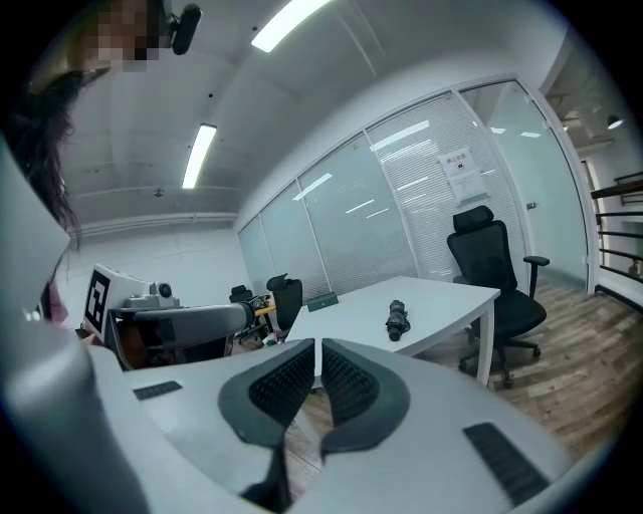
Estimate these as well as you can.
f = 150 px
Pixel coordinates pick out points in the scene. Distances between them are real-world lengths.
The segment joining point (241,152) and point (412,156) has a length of 2.86 m.
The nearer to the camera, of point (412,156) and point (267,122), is point (412,156).
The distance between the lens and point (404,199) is 1.28 m.
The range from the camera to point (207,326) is 0.10 m.
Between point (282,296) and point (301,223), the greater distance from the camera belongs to point (301,223).
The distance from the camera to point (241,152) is 2.33 m.
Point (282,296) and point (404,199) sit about 1.53 m from each other.
